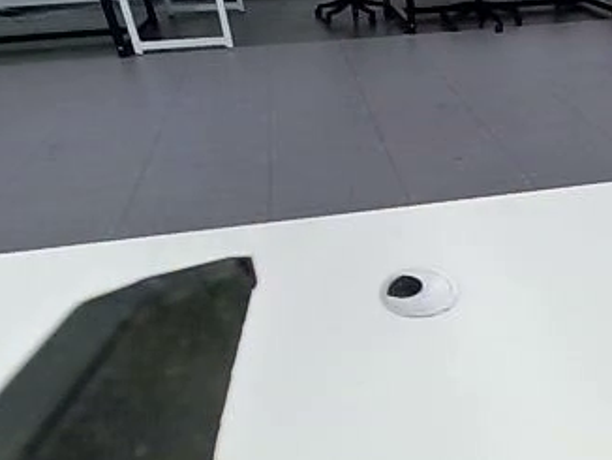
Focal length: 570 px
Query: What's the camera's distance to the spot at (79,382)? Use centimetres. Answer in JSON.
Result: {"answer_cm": 6.3}
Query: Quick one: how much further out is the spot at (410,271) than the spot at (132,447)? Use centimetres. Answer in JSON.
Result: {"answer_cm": 38.7}
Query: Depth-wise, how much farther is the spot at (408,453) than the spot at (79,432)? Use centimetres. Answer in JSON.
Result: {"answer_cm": 25.2}
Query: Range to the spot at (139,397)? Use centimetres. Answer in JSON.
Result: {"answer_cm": 7.1}
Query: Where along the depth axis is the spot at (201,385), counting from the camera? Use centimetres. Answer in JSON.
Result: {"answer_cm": 8.6}
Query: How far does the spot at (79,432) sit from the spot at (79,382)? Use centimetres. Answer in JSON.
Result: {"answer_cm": 0.5}
